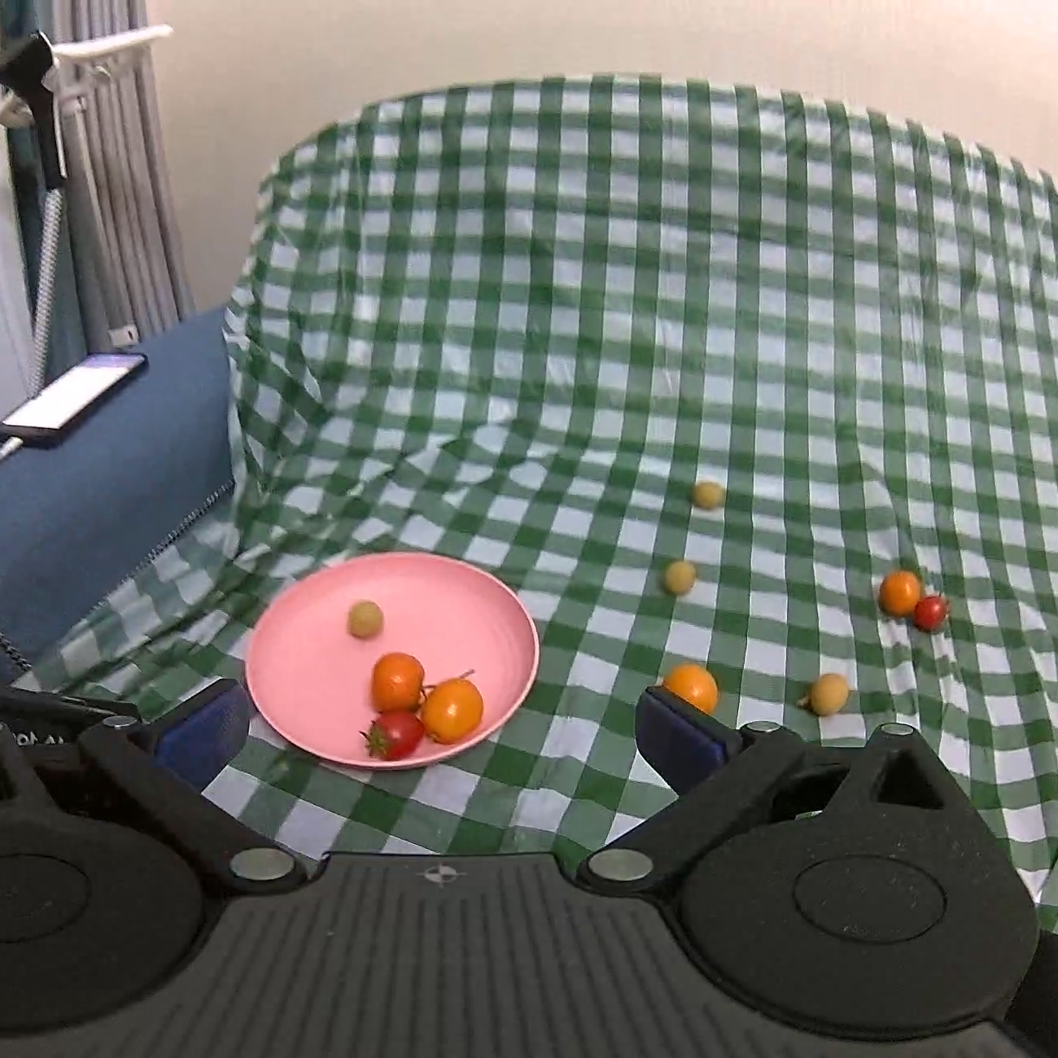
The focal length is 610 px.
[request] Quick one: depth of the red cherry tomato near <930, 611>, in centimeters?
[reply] Maybe 38.2 centimeters.
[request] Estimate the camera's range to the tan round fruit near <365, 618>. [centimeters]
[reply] I'd estimate 43.2 centimeters.
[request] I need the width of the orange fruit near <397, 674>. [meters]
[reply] 0.032 meters
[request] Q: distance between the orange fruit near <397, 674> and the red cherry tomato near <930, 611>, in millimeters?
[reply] My estimate is 434 millimeters.
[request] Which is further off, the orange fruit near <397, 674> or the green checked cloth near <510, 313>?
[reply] The farther one is the green checked cloth.
